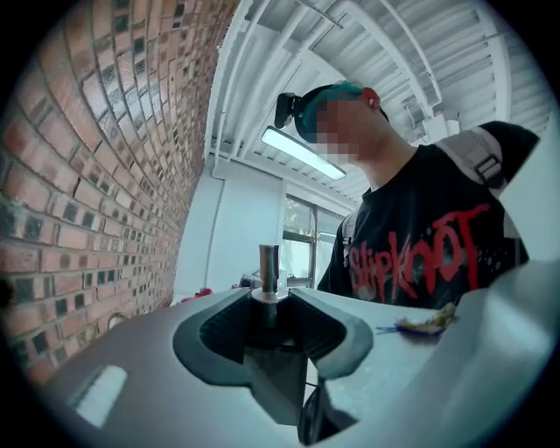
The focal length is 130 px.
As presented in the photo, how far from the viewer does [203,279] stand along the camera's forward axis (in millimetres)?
1453

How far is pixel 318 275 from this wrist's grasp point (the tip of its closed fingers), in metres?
2.870

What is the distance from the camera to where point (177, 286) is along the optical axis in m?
1.271

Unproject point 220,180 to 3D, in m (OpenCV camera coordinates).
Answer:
(-0.907, -0.613, 1.827)

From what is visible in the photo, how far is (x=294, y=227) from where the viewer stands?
256.5 centimetres

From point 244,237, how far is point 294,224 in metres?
1.099

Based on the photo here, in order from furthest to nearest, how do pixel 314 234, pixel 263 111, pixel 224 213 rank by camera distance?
pixel 314 234, pixel 224 213, pixel 263 111

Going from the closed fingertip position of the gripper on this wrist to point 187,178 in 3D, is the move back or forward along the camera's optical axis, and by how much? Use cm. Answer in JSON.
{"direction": "forward", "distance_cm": 103.5}

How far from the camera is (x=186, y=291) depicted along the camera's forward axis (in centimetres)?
131.2

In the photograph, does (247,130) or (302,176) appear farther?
(302,176)

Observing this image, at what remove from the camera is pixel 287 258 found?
239.9 cm

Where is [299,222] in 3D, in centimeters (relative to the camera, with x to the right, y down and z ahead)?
(36.7, 2.1, 266.7)

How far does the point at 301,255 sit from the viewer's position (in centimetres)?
257.5

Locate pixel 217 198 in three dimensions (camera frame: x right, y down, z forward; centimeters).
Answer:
(-91.3, -33.4, 175.7)

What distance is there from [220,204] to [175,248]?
2.671 feet

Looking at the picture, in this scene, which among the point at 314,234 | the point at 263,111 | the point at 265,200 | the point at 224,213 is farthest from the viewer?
the point at 314,234

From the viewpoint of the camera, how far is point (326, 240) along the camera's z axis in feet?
9.722

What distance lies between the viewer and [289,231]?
2485 mm

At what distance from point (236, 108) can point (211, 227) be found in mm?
1572

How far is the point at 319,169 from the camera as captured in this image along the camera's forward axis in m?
1.625

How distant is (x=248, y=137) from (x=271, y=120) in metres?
0.385

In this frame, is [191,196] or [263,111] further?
[191,196]

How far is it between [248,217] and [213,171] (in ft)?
2.823

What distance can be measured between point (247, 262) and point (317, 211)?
192.4 centimetres

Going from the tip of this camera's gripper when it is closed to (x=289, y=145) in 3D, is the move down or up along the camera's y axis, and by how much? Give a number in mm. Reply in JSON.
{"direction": "up", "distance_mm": 893}

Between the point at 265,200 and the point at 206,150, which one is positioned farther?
the point at 265,200

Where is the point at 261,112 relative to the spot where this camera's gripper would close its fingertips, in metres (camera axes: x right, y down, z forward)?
(-0.220, -1.186, 1.021)
